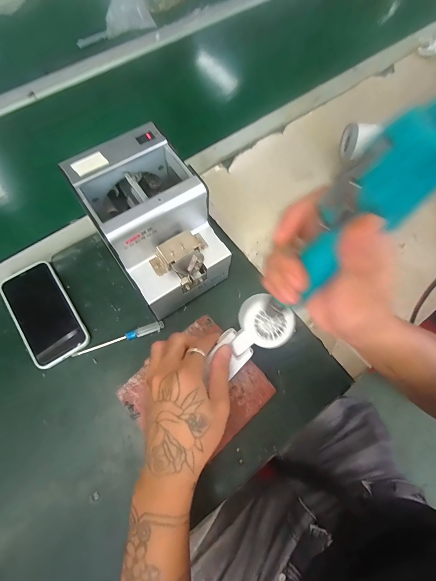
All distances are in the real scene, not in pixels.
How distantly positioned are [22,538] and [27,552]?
0.015 meters

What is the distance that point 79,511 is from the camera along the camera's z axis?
340mm

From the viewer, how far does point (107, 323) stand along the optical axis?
1.377ft

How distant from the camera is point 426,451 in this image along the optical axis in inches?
40.77

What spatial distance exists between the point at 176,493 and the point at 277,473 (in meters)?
0.320

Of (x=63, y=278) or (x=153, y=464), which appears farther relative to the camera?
(x=63, y=278)

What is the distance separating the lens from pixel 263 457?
0.363m

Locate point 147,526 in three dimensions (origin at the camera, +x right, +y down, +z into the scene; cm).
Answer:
(-5.8, 19.7, 24.8)

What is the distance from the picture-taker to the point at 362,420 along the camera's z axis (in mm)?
521

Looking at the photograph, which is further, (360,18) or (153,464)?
(360,18)

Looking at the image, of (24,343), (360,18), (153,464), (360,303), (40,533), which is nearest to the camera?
(360,303)

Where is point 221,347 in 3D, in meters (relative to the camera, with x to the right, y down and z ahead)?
(0.004, 0.064, 0.332)

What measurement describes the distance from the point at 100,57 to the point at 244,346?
70.6 centimetres

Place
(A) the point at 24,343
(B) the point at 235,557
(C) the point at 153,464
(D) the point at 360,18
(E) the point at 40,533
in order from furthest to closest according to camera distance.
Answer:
1. (D) the point at 360,18
2. (B) the point at 235,557
3. (A) the point at 24,343
4. (E) the point at 40,533
5. (C) the point at 153,464

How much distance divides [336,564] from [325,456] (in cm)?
13.6

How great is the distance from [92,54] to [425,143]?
786 mm

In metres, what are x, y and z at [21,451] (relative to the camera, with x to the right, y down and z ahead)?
(-0.237, 0.194, 0.359)

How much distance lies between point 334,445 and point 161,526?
36.8 centimetres

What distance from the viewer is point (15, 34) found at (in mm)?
661

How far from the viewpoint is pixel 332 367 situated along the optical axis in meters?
0.400

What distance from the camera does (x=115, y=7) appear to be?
0.676 m

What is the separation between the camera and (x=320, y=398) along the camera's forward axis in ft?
1.293

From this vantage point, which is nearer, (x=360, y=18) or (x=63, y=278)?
(x=63, y=278)
